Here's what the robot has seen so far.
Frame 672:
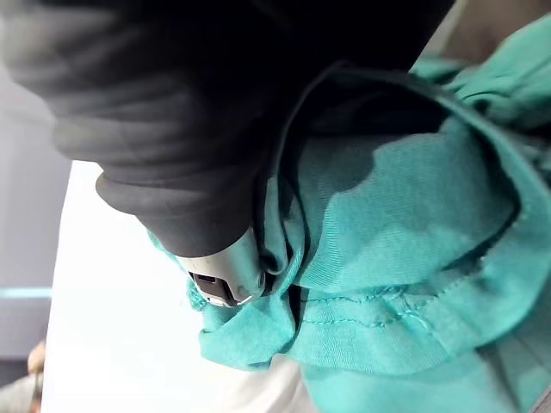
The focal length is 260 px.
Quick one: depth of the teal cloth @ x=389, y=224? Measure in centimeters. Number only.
7.5
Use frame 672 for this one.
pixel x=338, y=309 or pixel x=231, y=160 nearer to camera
pixel x=231, y=160
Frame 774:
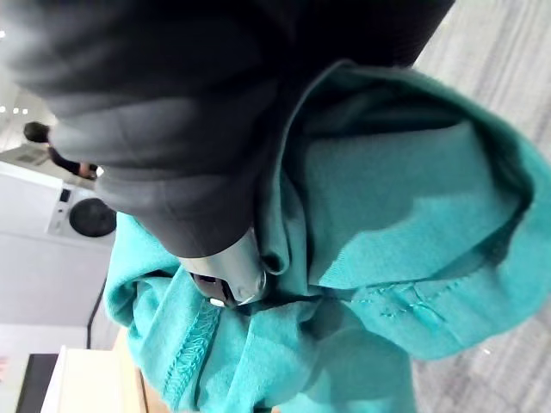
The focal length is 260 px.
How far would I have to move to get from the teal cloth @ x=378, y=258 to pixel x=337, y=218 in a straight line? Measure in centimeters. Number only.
1.7
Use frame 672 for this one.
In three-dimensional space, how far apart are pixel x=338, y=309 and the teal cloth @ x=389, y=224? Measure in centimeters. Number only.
3.9
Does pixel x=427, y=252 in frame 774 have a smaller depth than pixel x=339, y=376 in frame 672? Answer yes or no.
yes
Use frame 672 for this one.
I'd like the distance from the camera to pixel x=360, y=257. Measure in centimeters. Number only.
8.0
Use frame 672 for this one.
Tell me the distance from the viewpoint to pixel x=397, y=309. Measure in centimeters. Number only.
8.2
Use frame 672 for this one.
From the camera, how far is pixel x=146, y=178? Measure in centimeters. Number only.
8.1
